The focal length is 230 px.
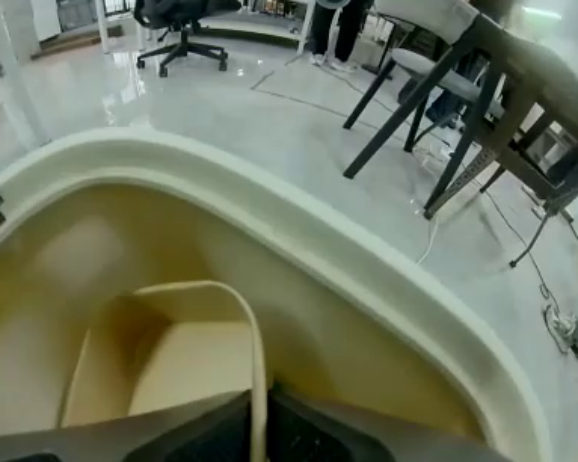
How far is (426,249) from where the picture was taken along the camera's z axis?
2.304 ft

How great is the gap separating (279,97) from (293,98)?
7.9cm

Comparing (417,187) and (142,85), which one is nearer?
(417,187)

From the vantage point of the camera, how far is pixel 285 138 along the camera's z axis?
919 millimetres

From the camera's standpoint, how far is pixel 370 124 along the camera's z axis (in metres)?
1.258

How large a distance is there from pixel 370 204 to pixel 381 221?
7.2cm

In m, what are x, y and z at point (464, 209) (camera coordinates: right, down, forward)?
(0.814, -0.131, 0.964)

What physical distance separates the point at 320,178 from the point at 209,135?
0.448 meters

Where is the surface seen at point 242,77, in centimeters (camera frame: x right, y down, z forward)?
(-27.3, -99.4, 136.6)

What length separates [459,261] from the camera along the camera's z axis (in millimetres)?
722

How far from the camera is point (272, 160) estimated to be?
0.791 meters

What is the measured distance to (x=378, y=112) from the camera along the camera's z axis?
4.760ft

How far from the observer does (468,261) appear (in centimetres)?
73.7

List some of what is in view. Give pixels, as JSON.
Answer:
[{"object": "beige container", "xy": [177, 357]}]

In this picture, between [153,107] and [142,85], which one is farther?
[142,85]

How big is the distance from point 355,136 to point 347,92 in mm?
763

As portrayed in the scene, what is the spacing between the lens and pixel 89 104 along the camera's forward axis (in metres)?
0.915
